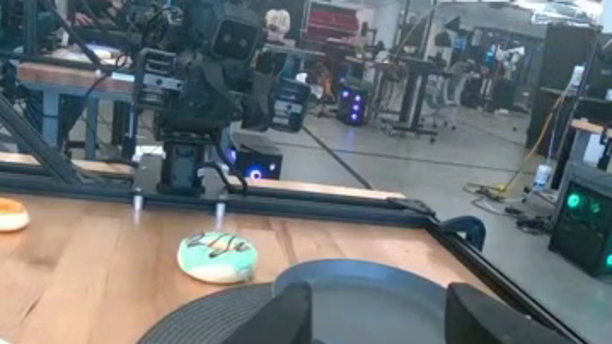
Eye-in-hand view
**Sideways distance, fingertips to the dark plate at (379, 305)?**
Right 5.1 centimeters

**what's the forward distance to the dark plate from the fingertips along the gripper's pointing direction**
39.0 centimeters

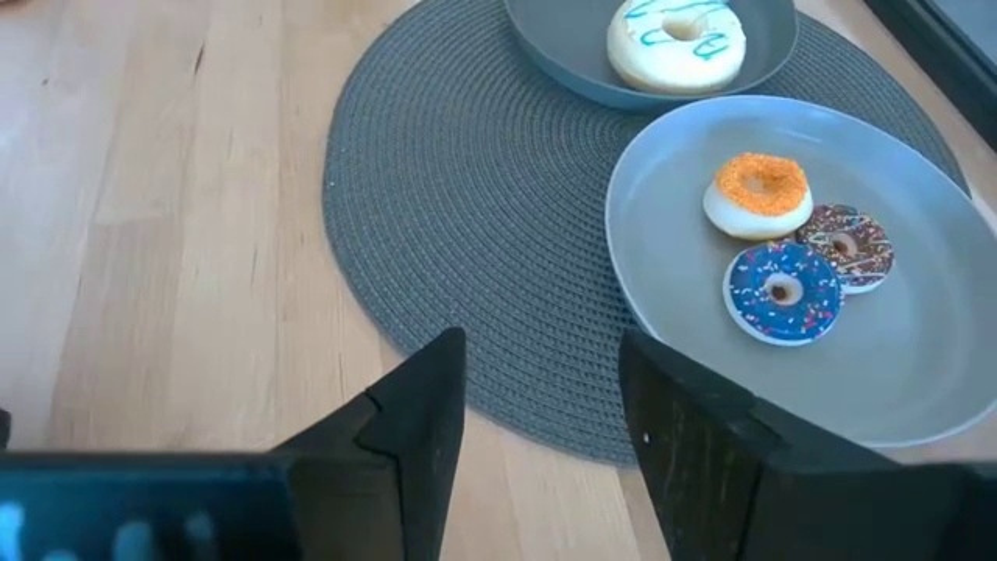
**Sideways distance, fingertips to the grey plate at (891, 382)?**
Right 16.6 centimeters

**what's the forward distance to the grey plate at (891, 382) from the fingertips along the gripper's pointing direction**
9.9 centimeters

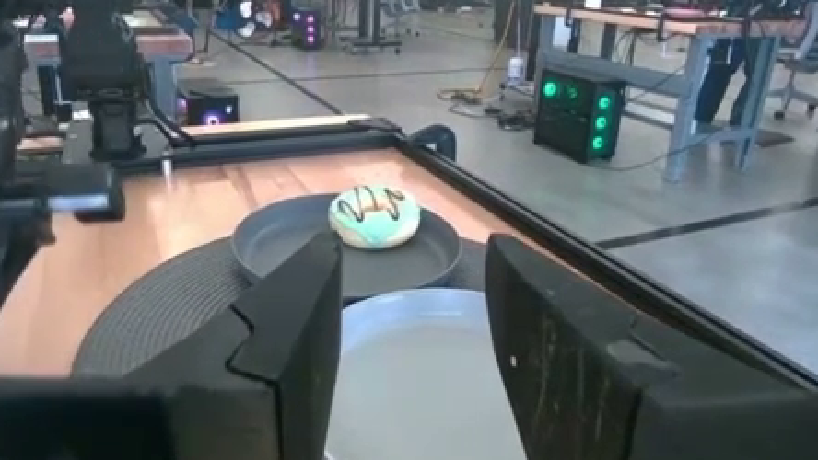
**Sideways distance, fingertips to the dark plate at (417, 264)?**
Right 3.9 centimeters

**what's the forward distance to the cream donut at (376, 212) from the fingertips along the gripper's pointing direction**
38.8 centimeters

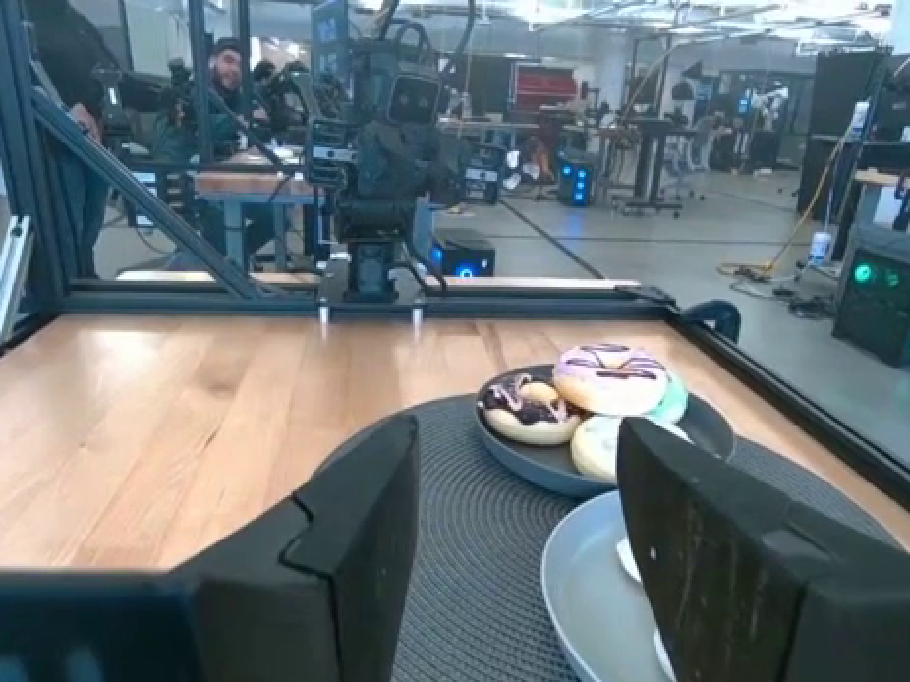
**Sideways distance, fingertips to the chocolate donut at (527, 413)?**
Right 4.4 centimeters

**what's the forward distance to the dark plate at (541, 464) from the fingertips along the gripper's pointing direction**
26.5 centimeters

